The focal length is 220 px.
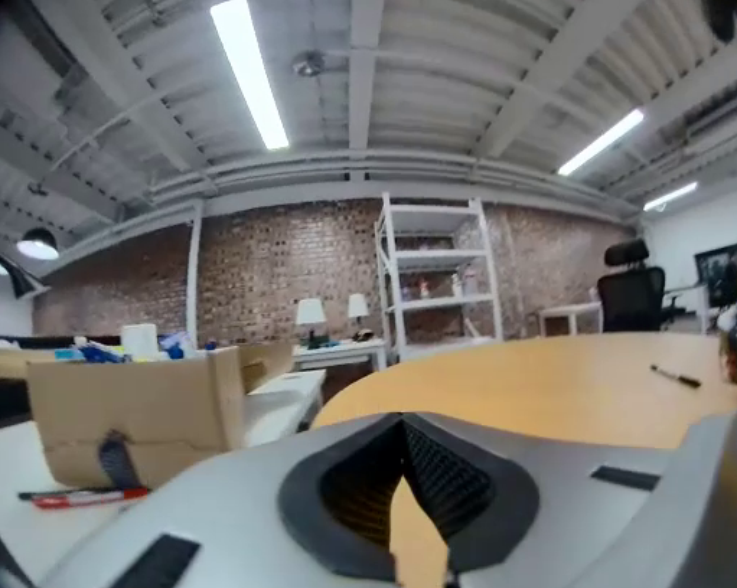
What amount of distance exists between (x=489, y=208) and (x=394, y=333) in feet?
7.238

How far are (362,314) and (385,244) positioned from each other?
3.488 ft

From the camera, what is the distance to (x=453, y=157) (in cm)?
210.5

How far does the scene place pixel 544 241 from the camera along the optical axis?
8.969 ft

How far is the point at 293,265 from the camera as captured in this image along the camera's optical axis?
2.331 metres

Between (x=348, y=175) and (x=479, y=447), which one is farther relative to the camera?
(x=348, y=175)

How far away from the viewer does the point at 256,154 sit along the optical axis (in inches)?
86.68

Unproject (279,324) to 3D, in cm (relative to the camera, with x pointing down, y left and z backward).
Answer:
(32.0, 94.6, -222.8)

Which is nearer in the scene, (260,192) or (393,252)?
(393,252)

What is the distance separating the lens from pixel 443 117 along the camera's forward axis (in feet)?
6.220

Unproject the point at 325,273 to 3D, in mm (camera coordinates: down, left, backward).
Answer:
(-228, 468, -2351)

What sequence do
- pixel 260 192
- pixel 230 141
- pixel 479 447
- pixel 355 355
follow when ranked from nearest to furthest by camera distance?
pixel 479 447 → pixel 355 355 → pixel 230 141 → pixel 260 192

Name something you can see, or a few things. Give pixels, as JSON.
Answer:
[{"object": "pen", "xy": [672, 376]}, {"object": "table", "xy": [594, 372]}]

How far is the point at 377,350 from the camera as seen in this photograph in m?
1.554

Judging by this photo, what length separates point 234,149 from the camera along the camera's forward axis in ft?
6.666

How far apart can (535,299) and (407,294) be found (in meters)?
2.073

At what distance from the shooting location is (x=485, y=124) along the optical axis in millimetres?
1931

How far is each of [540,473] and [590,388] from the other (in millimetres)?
422
